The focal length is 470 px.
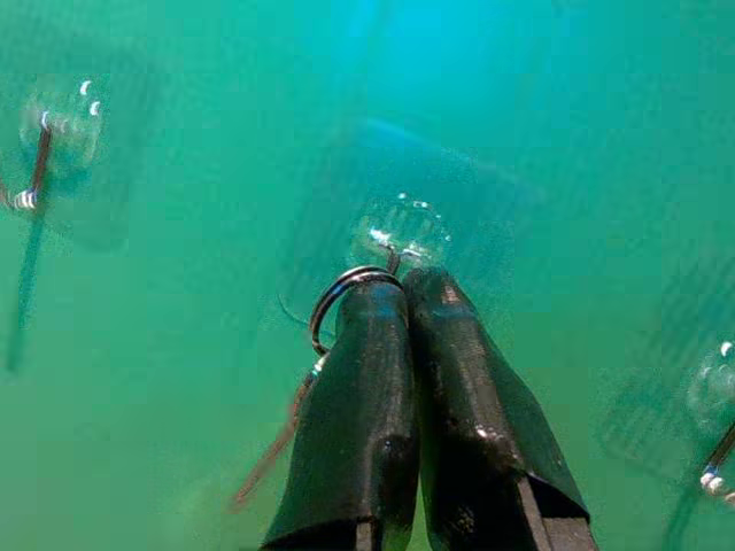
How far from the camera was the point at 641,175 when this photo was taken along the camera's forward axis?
0.389 ft

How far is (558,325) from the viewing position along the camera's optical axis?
12.9 centimetres

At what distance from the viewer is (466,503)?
62 mm

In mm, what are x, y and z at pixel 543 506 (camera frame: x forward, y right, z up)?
(58, 22, -30)

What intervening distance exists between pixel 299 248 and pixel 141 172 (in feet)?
0.169

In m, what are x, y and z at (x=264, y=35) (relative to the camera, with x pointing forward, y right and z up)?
(0.122, -0.027, 0.062)

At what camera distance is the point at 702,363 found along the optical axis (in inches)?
4.99

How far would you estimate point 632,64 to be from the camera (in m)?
0.114

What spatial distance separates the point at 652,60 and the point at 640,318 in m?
0.066

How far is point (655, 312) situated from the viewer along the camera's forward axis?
4.94 inches

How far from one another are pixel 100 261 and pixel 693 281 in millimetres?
170

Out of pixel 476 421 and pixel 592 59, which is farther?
pixel 592 59

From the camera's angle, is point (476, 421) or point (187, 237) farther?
point (187, 237)

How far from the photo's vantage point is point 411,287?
97 mm

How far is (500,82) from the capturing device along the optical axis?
118mm

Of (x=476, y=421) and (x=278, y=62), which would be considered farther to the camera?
(x=278, y=62)

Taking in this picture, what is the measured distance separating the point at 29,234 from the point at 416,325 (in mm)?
132
